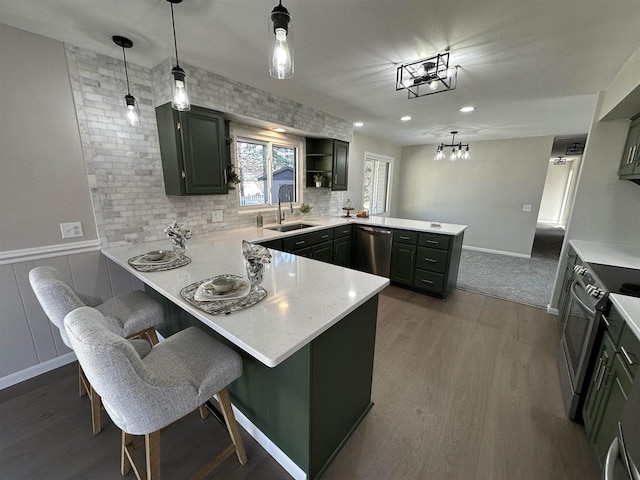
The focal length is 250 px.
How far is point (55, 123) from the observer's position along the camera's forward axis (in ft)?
6.19

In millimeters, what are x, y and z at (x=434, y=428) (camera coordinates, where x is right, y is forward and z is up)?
(714, 1587, -1175)

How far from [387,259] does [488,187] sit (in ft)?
11.6

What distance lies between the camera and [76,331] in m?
0.83

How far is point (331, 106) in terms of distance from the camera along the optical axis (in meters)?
3.40

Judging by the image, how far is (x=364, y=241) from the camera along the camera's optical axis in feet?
12.7

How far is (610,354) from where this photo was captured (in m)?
1.35

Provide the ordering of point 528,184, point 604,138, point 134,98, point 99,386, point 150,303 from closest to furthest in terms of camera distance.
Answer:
point 99,386 → point 150,303 → point 134,98 → point 604,138 → point 528,184

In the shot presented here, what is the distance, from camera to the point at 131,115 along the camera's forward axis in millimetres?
1981

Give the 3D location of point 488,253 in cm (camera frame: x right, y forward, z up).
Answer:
(369, 558, -30)

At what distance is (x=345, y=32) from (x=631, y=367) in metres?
2.38

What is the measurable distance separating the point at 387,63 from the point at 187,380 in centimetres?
259

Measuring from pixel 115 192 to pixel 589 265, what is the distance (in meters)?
3.87

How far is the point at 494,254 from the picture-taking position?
5504 mm

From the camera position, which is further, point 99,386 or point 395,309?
point 395,309

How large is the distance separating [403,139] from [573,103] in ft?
9.86

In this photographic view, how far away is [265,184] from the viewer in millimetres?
3441

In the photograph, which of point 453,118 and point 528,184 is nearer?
point 453,118

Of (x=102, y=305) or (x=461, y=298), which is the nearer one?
(x=102, y=305)

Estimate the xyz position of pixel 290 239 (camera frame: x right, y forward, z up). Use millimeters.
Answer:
(-340, 2932, 6)

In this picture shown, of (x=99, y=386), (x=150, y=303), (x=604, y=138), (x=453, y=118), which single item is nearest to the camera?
(x=99, y=386)

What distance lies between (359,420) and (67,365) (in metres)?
2.41

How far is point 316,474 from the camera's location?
1279 mm
